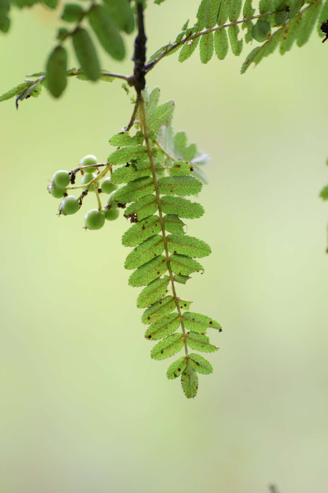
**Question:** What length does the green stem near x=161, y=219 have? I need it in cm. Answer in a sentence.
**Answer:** Lengthwise, the green stem near x=161, y=219 comes in at around 9 cm.

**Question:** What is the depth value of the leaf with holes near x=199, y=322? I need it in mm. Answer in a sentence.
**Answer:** In camera coordinates, the leaf with holes near x=199, y=322 has a depth of 168 mm.

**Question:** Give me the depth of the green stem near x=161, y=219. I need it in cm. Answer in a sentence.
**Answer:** The green stem near x=161, y=219 appears at a camera distance of 16 cm.

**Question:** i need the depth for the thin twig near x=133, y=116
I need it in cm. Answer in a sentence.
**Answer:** In camera coordinates, the thin twig near x=133, y=116 has a depth of 15 cm.

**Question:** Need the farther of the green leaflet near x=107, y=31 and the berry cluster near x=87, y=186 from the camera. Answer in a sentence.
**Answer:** When the green leaflet near x=107, y=31 and the berry cluster near x=87, y=186 are compared by camera distance, the farther is the berry cluster.

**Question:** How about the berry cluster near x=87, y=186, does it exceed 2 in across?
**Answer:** no

